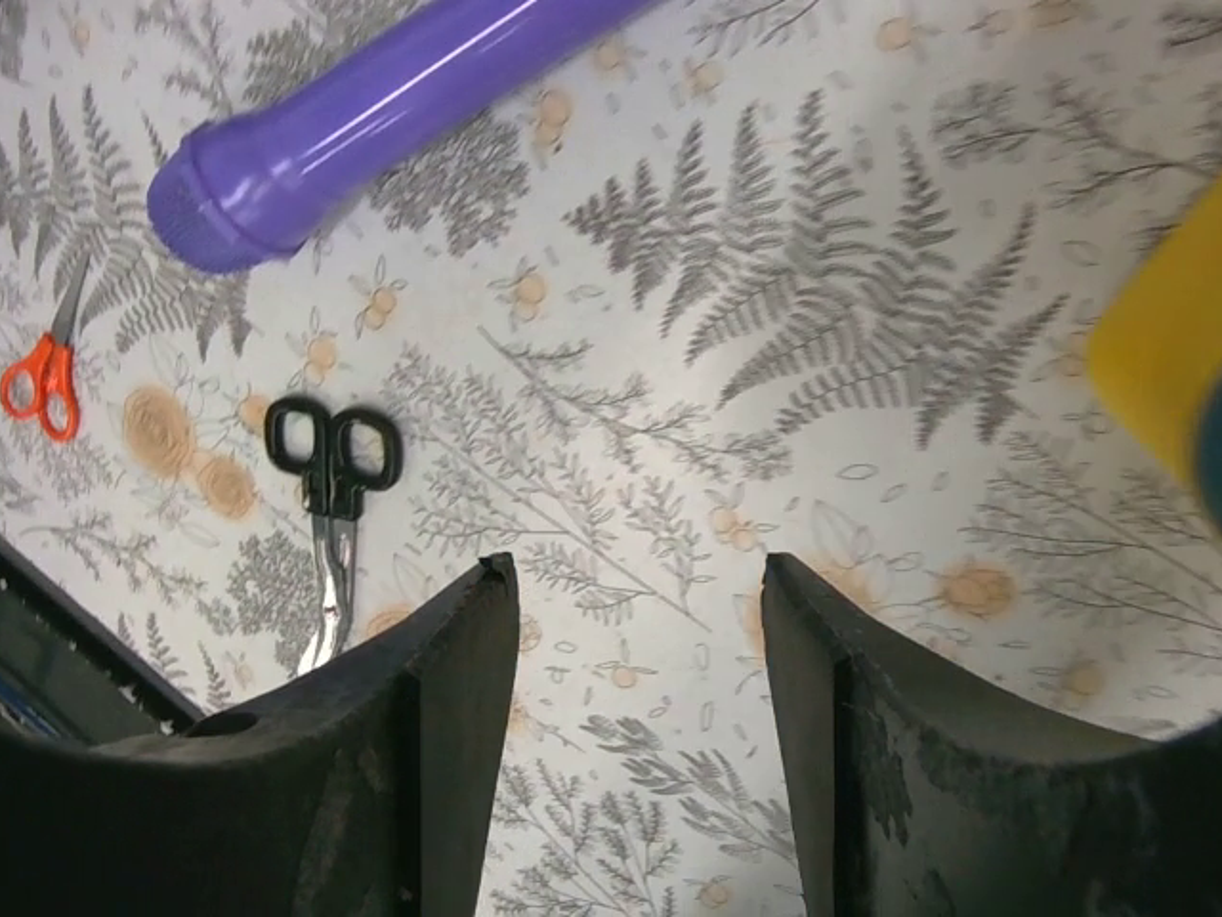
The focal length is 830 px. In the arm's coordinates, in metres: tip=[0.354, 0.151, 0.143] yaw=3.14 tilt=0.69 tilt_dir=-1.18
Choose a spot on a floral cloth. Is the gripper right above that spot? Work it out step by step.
Floral cloth: pixel (711, 304)
Spot straight below the gripper: (768, 426)
Gap right in the image ≈ -0.020 m
Gap up in the image ≈ 0.040 m
Image right, in the arm's axes = (cos(yaw), sin(yaw)) = (cos(3.14), sin(3.14)) = (-1.000, 0.002)
Image up, in the arm's axes = (-sin(yaw), cos(yaw)) = (-0.002, -1.000)
Move = gap right × image right + gap up × image up = -0.020 × (-1.000, 0.002) + 0.040 × (-0.002, -1.000) = (0.020, -0.040) m
New position = tip + move = (0.354, 0.151) + (0.020, -0.040) = (0.374, 0.111) m
Distance to move = √(0.020² + (-0.040)²) = 0.045 m
Lined up (within 0.02 m)? 0.045 ≥ 0.02, so no
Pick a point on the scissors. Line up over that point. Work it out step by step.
Scissors: pixel (329, 469)
Spot straight below the gripper: (768, 426)
Gap right in the image ≈ -0.175 m
Gap up in the image ≈ -0.026 m
Image right, in the arm's axes = (cos(yaw), sin(yaw)) = (cos(3.14), sin(3.14)) = (-1.000, 0.002)
Image up, in the arm's axes = (-sin(yaw), cos(yaw)) = (-0.002, -1.000)
Move = gap right × image right + gap up × image up = -0.175 × (-1.000, 0.002) + (-0.026) × (-0.002, -1.000) = (0.175, 0.026) m
New position = tip + move = (0.354, 0.151) + (0.175, 0.026) = (0.529, 0.177) m
Distance to move = √(0.175² + 0.026²) = 0.177 m
Lined up already (within 0.02 m)? 0.177 ≥ 0.02, so no
